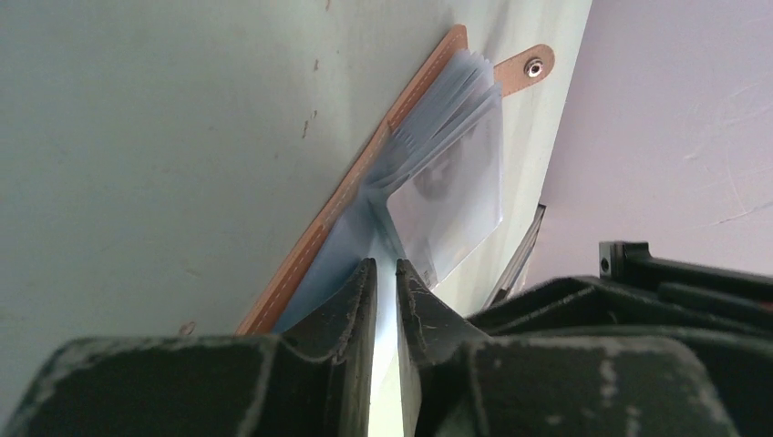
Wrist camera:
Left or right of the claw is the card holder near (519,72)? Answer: right
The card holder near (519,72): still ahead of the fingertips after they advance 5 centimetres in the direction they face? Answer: yes
